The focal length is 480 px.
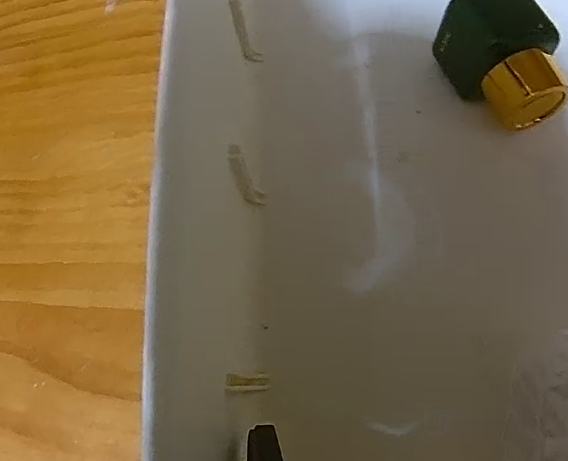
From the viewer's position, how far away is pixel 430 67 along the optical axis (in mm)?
179

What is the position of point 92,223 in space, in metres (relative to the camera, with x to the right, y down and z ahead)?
(-0.074, -0.004, 0.179)

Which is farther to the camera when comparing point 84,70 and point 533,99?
point 84,70

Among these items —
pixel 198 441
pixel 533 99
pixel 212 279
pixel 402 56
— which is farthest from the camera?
pixel 402 56

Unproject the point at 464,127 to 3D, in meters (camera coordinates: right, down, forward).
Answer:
(0.068, -0.040, 0.170)

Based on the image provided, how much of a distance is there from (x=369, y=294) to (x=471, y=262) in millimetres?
38

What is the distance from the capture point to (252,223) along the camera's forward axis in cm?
15.6

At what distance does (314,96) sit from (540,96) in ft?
0.273

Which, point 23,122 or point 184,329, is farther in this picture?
point 23,122

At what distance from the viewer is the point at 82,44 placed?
20.8 centimetres

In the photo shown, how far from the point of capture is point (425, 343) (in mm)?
147

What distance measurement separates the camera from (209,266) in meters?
0.111

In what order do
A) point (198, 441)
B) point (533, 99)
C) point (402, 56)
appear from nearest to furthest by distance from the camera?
1. point (198, 441)
2. point (533, 99)
3. point (402, 56)

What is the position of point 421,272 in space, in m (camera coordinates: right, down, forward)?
(0.046, 0.013, 0.155)

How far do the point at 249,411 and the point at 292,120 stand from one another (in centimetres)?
10.2

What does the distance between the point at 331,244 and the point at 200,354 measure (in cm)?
7.2

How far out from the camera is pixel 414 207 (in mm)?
162

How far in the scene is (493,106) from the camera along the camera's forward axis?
16.6 cm

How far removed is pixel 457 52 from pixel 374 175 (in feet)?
0.187

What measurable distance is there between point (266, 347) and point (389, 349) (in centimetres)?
3.9

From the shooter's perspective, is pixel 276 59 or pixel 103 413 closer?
pixel 103 413

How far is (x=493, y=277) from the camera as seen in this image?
0.501 ft

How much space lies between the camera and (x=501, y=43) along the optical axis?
0.141m
